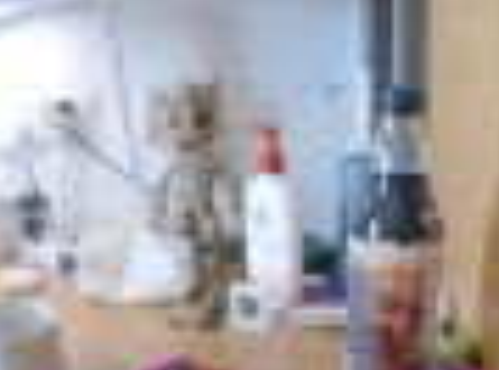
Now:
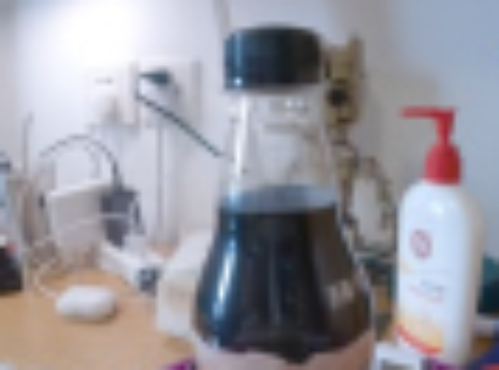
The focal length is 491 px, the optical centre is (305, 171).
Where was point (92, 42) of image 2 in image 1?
[10, 76]
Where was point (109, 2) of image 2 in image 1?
[25, 44]
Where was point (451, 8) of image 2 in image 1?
[290, 53]
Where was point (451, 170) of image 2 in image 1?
[277, 166]
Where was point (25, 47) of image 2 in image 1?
out of view
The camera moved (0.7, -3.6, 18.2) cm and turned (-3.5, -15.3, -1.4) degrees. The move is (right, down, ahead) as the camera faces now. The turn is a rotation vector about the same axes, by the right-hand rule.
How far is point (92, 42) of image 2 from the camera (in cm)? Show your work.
Same point in image 1: (10, 76)
Lens distortion: too large to triangulate
Depth by eye: about 63.0 cm
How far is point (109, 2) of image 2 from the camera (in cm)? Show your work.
Same point in image 1: (25, 44)
Lens distortion: too large to triangulate
Depth by eye: about 61.3 cm
